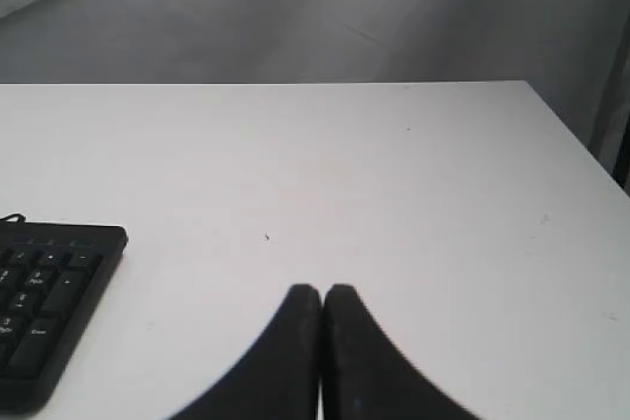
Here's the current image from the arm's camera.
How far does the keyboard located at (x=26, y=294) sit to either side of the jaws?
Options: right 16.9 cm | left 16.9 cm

left 16.9 cm

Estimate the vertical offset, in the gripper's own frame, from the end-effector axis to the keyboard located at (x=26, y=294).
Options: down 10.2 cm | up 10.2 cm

down 10.2 cm

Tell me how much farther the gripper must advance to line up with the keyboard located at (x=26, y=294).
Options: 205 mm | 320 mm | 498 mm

205 mm

